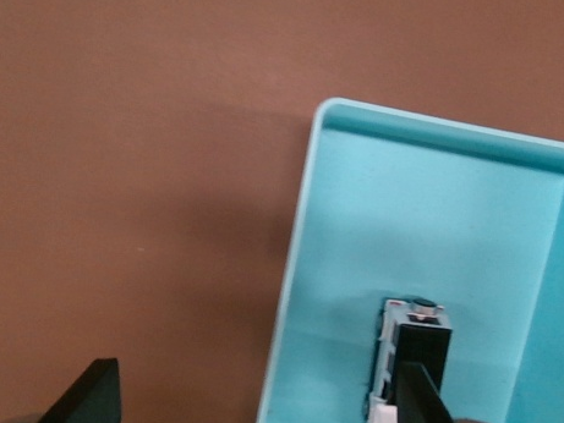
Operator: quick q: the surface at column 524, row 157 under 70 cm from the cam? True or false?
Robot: true
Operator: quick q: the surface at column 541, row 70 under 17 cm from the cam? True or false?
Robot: false
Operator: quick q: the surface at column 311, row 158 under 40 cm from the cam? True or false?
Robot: true
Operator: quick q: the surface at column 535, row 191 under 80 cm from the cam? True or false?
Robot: true
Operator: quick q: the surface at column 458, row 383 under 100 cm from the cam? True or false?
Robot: true
